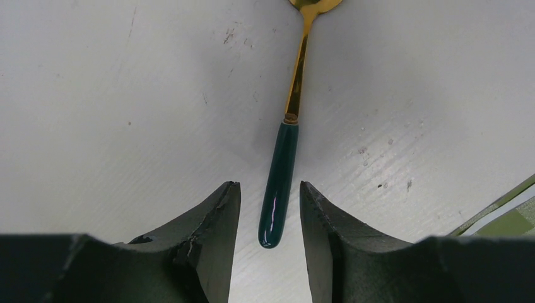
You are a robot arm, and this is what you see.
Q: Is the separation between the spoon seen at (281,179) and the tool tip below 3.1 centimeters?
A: yes
